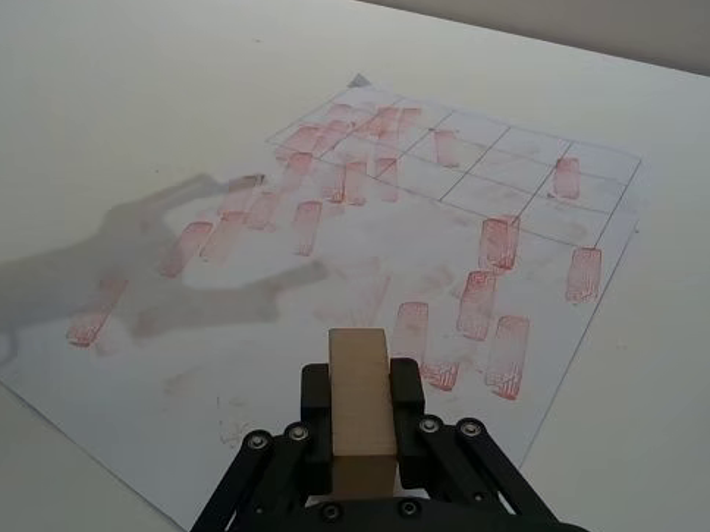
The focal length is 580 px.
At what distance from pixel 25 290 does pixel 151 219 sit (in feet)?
0.212

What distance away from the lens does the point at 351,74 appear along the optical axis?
405mm

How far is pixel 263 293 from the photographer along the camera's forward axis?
240mm

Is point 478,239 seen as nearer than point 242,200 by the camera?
Yes

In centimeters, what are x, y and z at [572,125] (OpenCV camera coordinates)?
(13.3, -8.6, 34.8)

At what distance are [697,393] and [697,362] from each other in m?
0.016

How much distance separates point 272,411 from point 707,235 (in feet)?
0.713

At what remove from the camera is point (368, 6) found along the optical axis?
52.8cm

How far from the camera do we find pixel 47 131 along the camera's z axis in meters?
0.347

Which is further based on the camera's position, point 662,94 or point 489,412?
point 662,94

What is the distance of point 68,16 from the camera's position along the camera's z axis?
504 mm

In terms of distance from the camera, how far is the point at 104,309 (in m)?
0.233

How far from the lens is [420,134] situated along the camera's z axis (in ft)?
1.116

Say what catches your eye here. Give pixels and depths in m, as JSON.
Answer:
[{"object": "wooden stamp", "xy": [361, 414], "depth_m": 0.157}]

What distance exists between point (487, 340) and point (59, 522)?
15.2cm

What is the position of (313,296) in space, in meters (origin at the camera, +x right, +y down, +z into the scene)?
(-0.017, 0.012, 0.238)

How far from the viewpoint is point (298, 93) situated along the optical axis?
0.382 m

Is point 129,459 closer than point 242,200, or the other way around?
point 129,459
